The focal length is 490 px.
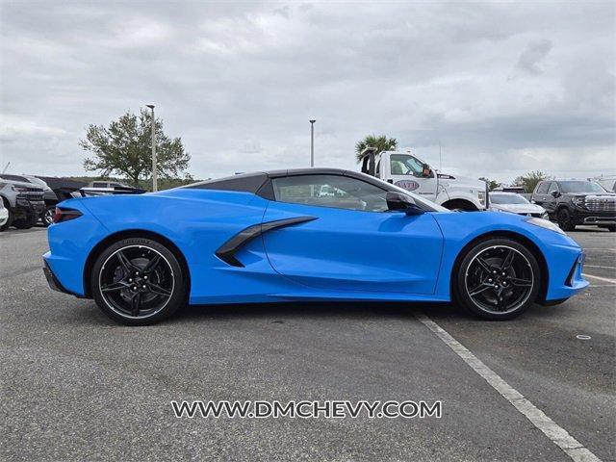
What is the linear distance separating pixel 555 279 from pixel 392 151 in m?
7.76

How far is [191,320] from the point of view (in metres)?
3.84

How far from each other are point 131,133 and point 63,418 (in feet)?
115

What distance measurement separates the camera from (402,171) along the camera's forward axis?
11.1m

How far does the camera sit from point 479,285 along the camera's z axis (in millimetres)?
3918

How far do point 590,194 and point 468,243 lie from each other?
13378mm

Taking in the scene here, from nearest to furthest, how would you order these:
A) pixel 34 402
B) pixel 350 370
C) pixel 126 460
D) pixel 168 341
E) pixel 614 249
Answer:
1. pixel 126 460
2. pixel 34 402
3. pixel 350 370
4. pixel 168 341
5. pixel 614 249

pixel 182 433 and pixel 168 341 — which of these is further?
pixel 168 341

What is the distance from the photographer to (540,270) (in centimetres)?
396

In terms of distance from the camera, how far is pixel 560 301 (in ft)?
13.2

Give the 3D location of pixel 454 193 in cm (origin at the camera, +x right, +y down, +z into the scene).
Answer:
(327, -83, 1080)

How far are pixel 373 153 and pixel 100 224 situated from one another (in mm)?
8951

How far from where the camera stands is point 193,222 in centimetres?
377

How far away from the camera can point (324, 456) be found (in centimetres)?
194

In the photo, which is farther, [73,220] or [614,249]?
[614,249]

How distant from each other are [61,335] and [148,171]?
3281cm

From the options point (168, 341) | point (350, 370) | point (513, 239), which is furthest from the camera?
point (513, 239)

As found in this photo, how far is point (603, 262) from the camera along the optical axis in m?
7.70

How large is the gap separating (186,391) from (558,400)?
1.92 meters

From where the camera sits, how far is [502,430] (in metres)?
2.16

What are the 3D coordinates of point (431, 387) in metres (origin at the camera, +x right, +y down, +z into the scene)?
(0.66, 0.84, 2.60)

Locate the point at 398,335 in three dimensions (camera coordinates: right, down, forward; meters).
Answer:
(0.66, 0.75, 3.50)

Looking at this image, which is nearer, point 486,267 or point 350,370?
point 350,370
